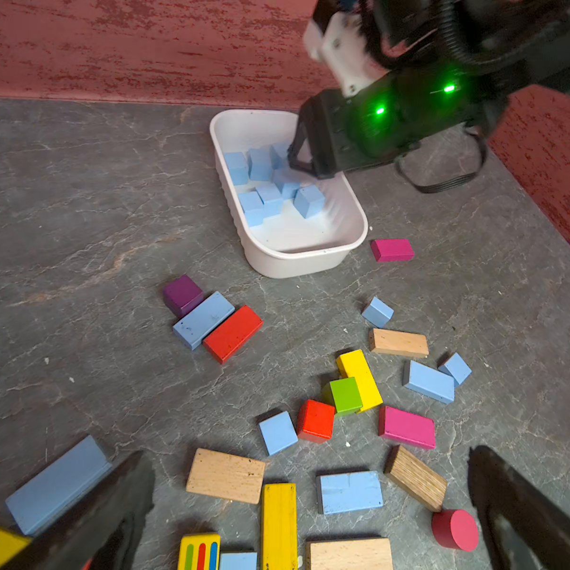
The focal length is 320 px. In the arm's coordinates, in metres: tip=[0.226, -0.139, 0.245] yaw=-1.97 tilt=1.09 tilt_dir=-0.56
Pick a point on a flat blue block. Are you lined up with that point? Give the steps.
Flat blue block: pixel (348, 490)
Where the gripper would land if lowered vertically: (237, 498)
Error right in the picture ≈ 0.104 m
Error up in the picture ≈ 0.007 m
Picture right, in the arm's axes = (cos(yaw), sin(yaw)) = (cos(-1.97), sin(-1.97)) = (-0.389, -0.921)
Picture up, in the arm's axes = (-sin(yaw), cos(yaw)) = (0.921, -0.389)
Move = error right × picture right + error up × picture up = 0.104 × (-0.389, -0.921) + 0.007 × (0.921, -0.389) = (-0.034, -0.099) m
Goal = tip + move = (0.226, -0.139) + (-0.034, -0.099) = (0.192, -0.238) m
Length of the move = √((-0.034)² + (-0.099)²) = 0.105 m
Lined up (within 0.02 m)? 0.105 ≥ 0.02, so no
